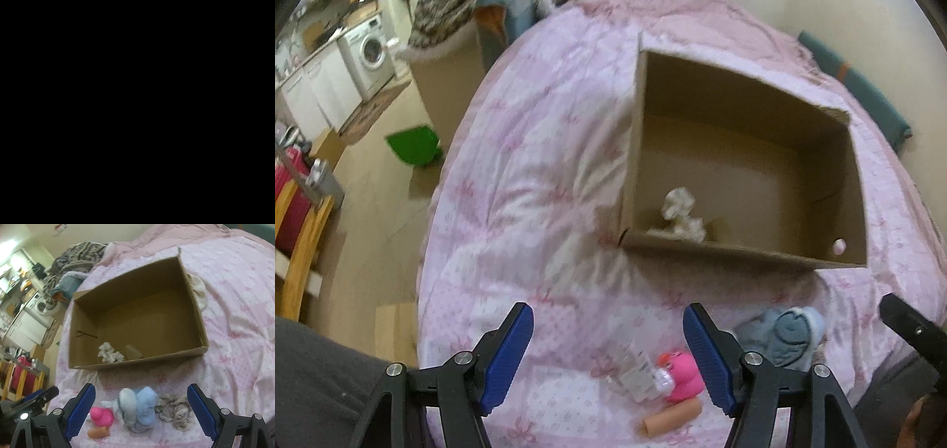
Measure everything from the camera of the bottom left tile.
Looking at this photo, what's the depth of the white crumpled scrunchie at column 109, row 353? The white crumpled scrunchie at column 109, row 353 sits about 31.6 cm away.
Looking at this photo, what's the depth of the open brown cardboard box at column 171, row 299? The open brown cardboard box at column 171, row 299 sits about 30.2 cm away.
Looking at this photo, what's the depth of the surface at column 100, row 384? The surface at column 100, row 384 sits about 29.7 cm away.
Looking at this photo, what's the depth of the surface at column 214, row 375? The surface at column 214, row 375 sits about 18.5 cm away.
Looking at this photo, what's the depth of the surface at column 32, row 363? The surface at column 32, row 363 sits about 124.7 cm away.
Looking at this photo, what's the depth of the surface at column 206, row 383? The surface at column 206, row 383 sits about 18.5 cm away.
